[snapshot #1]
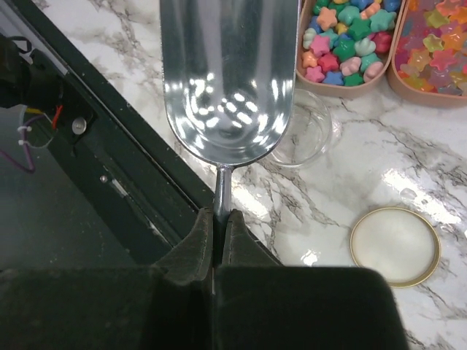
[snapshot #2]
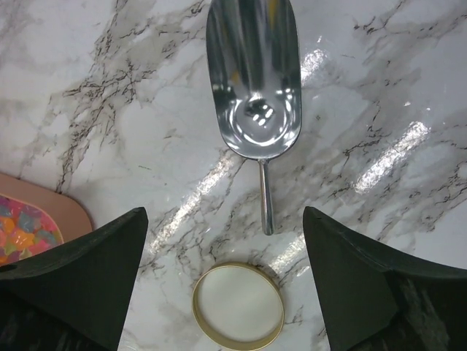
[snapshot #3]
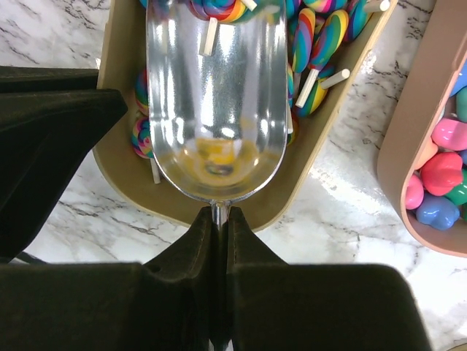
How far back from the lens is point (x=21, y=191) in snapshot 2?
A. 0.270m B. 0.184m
A.
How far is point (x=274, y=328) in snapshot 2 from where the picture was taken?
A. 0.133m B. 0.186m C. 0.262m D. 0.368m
C.
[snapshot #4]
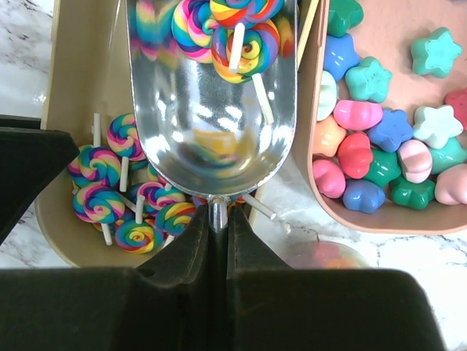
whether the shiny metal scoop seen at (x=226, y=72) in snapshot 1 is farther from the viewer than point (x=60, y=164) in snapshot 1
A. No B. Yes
A.
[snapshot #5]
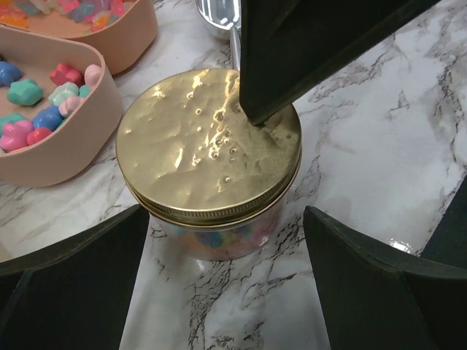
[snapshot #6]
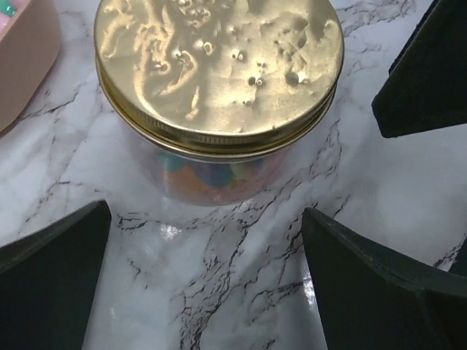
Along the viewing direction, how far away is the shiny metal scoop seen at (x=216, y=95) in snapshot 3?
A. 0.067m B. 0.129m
B.
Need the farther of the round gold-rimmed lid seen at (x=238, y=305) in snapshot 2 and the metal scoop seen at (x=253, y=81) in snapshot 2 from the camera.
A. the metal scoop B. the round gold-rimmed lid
B.
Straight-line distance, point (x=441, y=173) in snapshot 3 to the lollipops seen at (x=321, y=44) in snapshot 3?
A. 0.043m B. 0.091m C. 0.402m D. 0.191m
B.
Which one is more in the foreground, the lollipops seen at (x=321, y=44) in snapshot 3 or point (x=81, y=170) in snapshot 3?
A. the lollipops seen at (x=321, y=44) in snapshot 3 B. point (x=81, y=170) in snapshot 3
A.
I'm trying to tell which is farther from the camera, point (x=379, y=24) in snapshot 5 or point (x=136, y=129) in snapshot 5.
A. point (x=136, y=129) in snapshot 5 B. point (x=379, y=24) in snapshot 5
A.
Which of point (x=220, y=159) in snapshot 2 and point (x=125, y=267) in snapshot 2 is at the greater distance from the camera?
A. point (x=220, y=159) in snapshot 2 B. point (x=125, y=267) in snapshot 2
A.
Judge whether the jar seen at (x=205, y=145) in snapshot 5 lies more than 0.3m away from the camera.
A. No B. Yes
A.
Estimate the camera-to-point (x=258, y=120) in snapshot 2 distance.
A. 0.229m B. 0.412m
A.
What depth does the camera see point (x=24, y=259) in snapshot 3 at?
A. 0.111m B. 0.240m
B.
